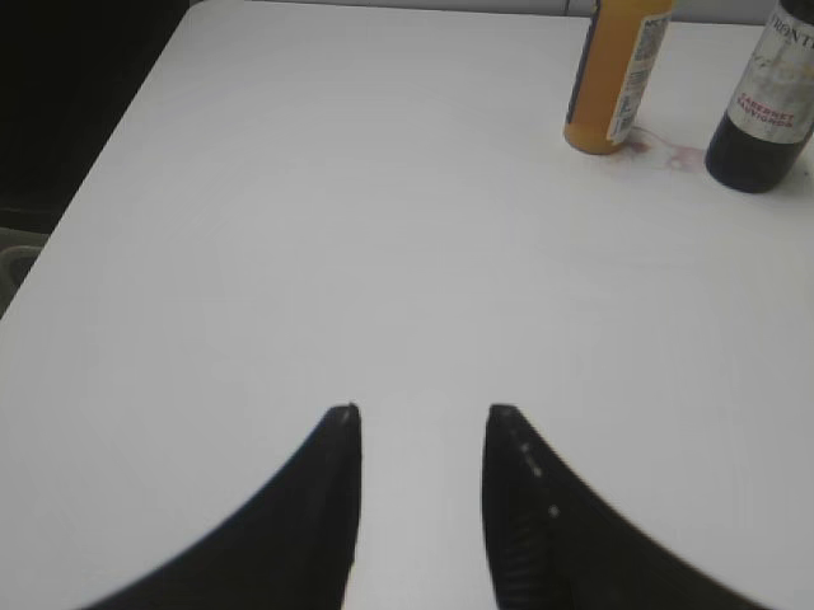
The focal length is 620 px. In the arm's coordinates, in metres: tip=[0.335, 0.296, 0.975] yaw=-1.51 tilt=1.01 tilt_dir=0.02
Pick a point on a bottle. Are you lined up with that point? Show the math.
Bottle: at (626, 34)
Spot straight below the gripper: below the image
Offset right in the image ~ 0.148 m
Offset up in the image ~ 0.347 m
Image right, in the arm's axes = (cos(yaw), sin(yaw)) = (cos(-1.51), sin(-1.51)) = (0.061, -0.998)
Image up, in the arm's axes = (-sin(yaw), cos(yaw)) = (0.998, 0.061)
Move = offset right * image right + offset up * image up = 0.148 * (0.061, -0.998) + 0.347 * (0.998, 0.061) = (0.355, -0.127) m
Target = tip + move = (0.335, 0.296) + (0.355, -0.127) = (0.690, 0.169) m
Length of the move = sqrt(0.355**2 + (-0.127)**2) = 0.377 m
Lined up (within 0.02 m)? 0.377 >= 0.02, so no
